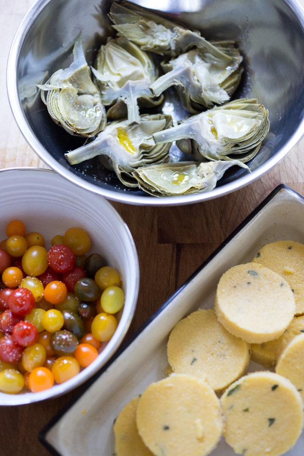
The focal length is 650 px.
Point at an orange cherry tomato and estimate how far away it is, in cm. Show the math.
Pixel: (65, 368)
Opposite edges: (54, 377), (76, 360)
Size in the image = √((76 - 54)² + (377 - 360)²) = 28 px
Actual size ≈ 2.3 cm
Distance = focal length · actual size / size in the image = 650 · 2.3 / 28 = 53.4 cm
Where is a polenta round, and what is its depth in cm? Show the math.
Pixel: (207, 349)
Opposite edges: (173, 327), (243, 372)
Size in the image = √((243 - 173)² + (372 - 327)²) = 83 px
Actual size ≈ 7.3 cm
Distance = focal length · actual size / size in the image = 650 · 7.3 / 83 = 57.2 cm
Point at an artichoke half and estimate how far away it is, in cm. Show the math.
Pixel: (182, 177)
Opposite edges: (138, 183), (248, 169)
Size in the image = √((248 - 138)² + (183 - 169)²) = 111 px
Actual size ≈ 10.0 cm
Distance = focal length · actual size / size in the image = 650 · 10.0 / 111 = 58.6 cm
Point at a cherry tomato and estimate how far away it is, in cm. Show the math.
Pixel: (21, 301)
Opposite edges: (15, 314), (26, 288)
Size in the image = √((26 - 15)² + (314 - 288)²) = 28 px
Actual size ≈ 2.4 cm
Distance = focal length · actual size / size in the image = 650 · 2.4 / 28 = 55.7 cm
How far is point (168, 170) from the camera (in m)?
0.609
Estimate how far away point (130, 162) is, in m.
0.612
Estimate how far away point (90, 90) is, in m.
0.636
